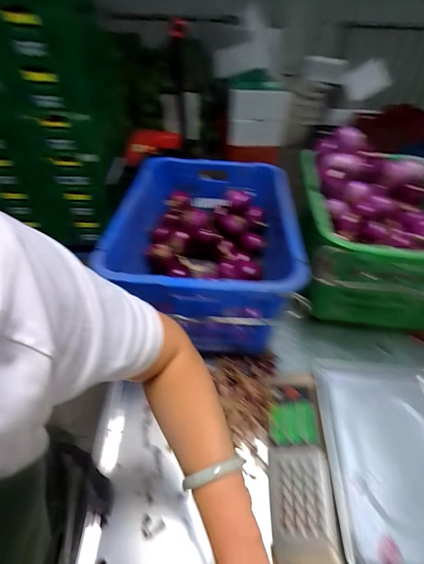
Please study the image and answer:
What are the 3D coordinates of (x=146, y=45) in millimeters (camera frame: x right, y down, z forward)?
(-480, -1746, 2146)

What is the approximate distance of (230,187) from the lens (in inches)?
37.40

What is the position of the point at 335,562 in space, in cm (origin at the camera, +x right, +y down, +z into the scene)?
(18.4, 41.8, 43.4)

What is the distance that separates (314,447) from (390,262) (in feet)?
1.393

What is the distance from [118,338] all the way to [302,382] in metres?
0.502

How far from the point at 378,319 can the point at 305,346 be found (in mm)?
215

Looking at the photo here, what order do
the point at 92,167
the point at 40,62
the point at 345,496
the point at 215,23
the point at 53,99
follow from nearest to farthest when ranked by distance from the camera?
the point at 345,496 → the point at 40,62 → the point at 53,99 → the point at 92,167 → the point at 215,23

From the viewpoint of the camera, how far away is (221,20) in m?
1.898

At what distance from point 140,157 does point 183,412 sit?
5.668 feet

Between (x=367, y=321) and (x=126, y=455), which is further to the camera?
(x=367, y=321)

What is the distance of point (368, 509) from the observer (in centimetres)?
46.1

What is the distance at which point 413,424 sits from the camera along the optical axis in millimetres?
541

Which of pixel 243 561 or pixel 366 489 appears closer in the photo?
pixel 243 561

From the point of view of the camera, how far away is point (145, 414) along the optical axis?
2.101 ft

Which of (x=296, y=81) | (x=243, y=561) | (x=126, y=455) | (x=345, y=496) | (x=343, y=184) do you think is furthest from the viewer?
(x=296, y=81)

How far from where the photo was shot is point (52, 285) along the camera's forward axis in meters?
0.199

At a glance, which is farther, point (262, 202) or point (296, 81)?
point (296, 81)

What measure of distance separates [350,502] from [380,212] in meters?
0.721

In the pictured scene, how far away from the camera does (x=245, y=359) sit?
0.736 meters

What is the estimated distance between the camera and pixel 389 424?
21.40 inches

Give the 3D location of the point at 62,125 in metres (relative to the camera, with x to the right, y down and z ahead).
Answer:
(-0.704, -0.738, 1.371)

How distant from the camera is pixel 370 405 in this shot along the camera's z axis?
0.566 meters

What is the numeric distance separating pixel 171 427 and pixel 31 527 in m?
0.149
